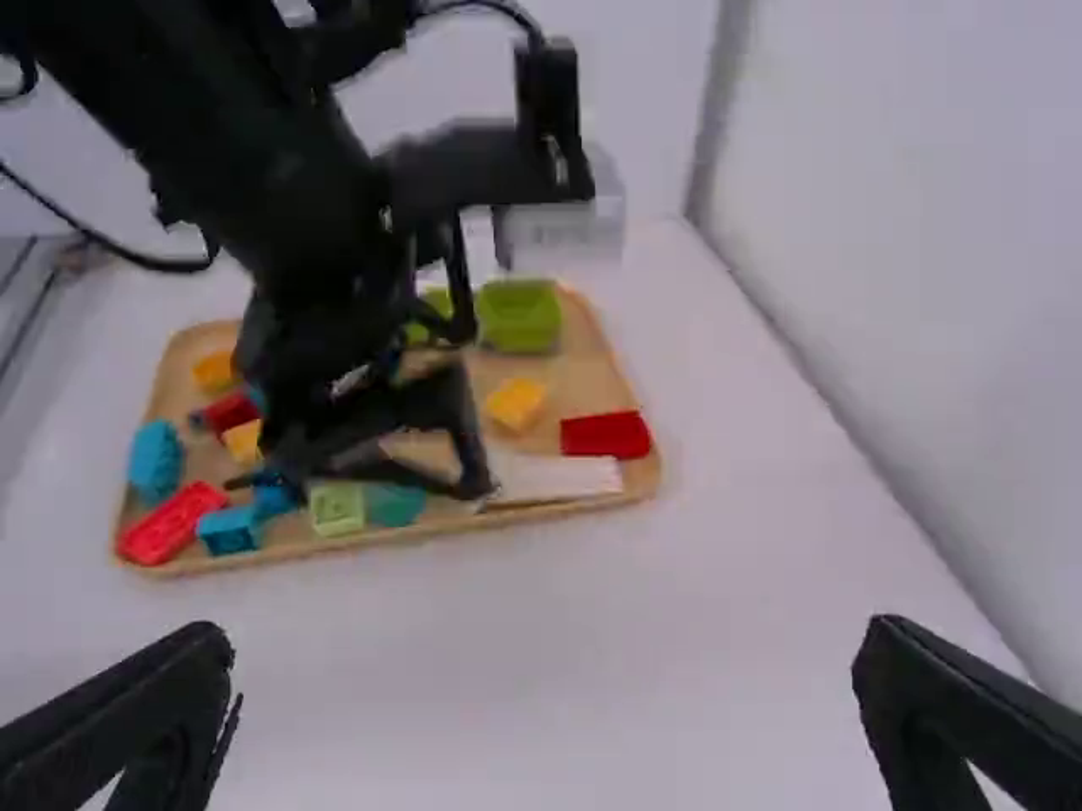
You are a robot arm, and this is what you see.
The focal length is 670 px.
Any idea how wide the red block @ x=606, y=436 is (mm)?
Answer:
33 mm
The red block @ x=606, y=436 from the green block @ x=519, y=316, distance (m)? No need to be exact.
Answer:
0.16 m
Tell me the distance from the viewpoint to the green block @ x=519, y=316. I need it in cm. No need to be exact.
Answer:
60 cm
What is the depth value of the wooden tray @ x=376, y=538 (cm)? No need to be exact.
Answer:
44 cm
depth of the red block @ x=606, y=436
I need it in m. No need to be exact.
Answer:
0.50 m
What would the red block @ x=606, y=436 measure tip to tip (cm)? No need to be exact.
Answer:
7 cm
